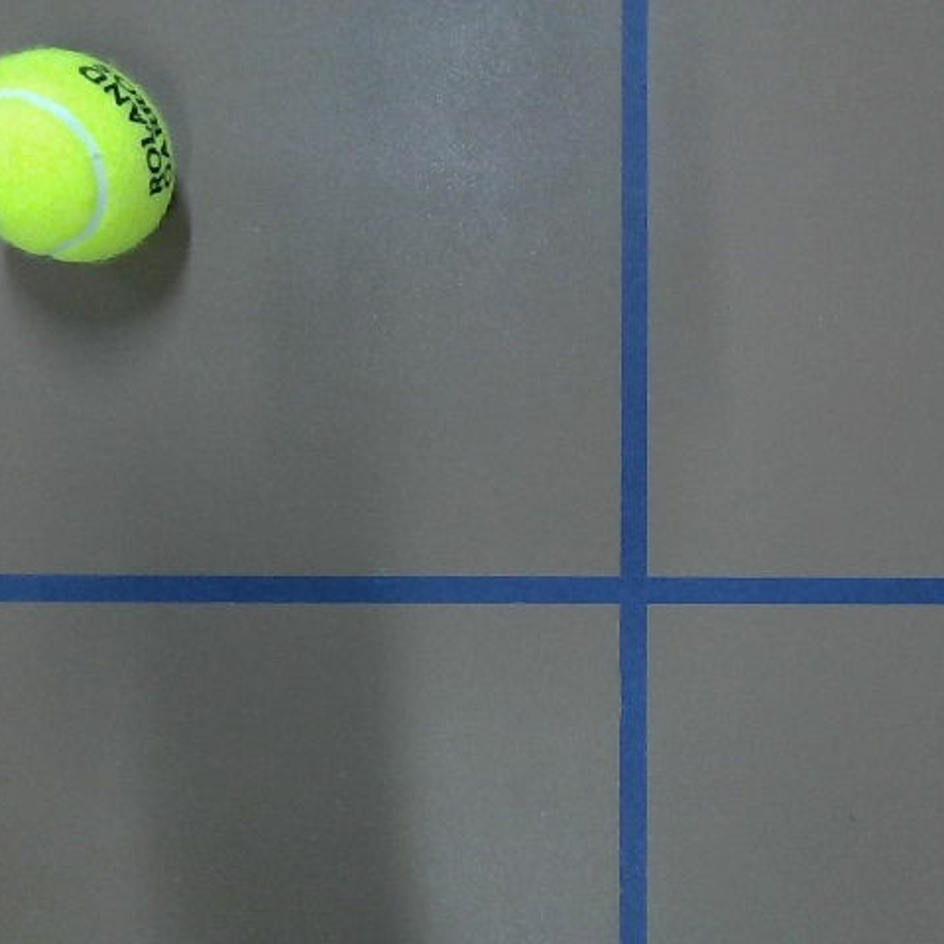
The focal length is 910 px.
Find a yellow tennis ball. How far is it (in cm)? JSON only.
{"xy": [63, 156], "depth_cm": 28.1}
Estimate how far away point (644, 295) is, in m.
0.347
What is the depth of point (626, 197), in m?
0.349
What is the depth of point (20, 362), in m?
0.338
